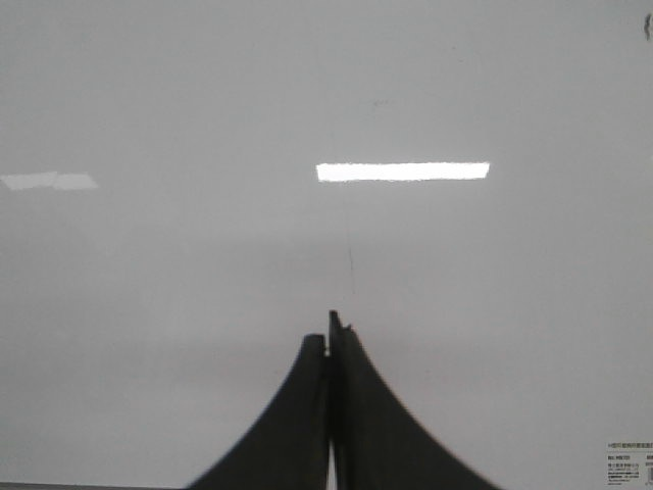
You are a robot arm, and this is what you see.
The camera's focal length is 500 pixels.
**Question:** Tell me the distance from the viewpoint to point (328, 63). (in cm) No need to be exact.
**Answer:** 31 cm

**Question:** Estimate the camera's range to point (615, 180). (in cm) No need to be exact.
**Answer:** 30 cm

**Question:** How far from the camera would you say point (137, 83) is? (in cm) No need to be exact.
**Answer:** 32 cm

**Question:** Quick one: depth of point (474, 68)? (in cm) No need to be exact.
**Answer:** 31 cm

